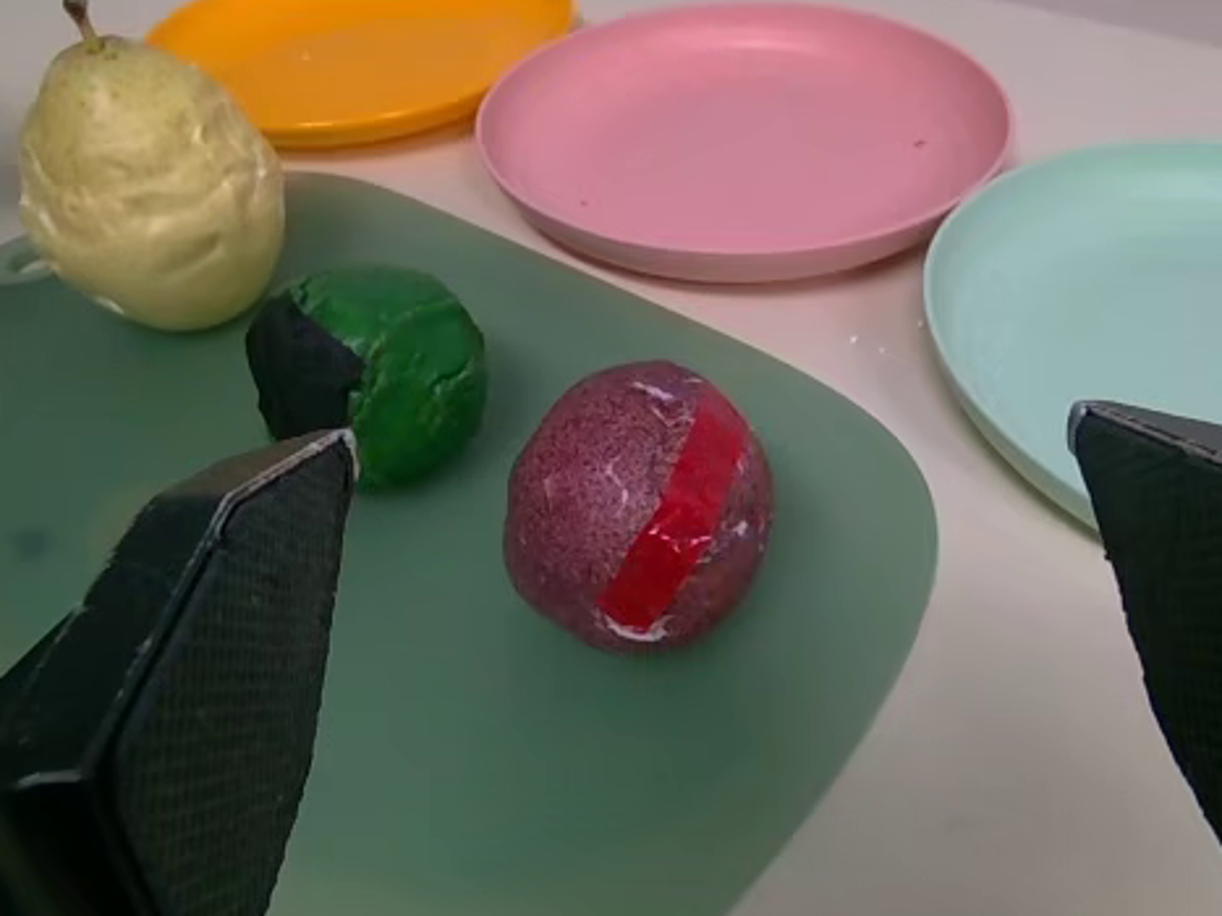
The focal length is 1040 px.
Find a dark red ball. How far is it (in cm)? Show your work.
Pixel: (639, 485)
Endpoints: (566, 626), (718, 390)
Size in pixels = sqrt((718 - 566)^2 + (626 - 390)^2) = 281 px
Real size: about 5.7 cm
Distance = focal length * real size / size in pixels = 1040 * 5.7 / 281 = 21.1 cm
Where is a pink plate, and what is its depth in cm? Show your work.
Pixel: (726, 140)
Endpoints: (480, 142), (1008, 142)
Size in pixels = 1008 - 480 = 528 px
Real size: about 18.7 cm
Distance = focal length * real size / size in pixels = 1040 * 18.7 / 528 = 36.8 cm
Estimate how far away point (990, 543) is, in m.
0.244
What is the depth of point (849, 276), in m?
0.331
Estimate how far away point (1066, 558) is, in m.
0.240
